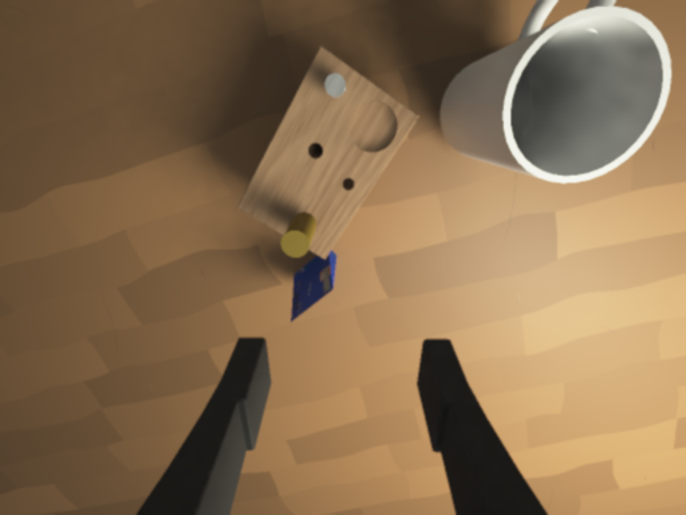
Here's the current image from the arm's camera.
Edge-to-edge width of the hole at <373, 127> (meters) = 0.029
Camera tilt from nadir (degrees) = 22
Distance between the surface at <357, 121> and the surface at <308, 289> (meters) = 0.125
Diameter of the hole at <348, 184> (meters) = 0.008
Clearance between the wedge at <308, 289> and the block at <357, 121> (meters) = 0.010
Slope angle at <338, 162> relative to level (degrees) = 0
